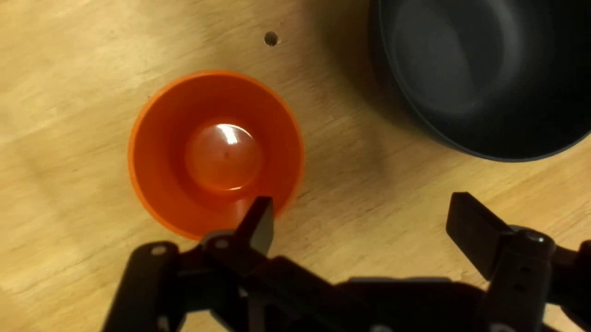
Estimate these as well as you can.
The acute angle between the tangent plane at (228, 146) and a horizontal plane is 2°.
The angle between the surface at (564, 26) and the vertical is 25°.
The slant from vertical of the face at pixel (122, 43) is 90°.
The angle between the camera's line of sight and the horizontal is 81°.
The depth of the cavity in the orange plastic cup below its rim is 4.4 centimeters.
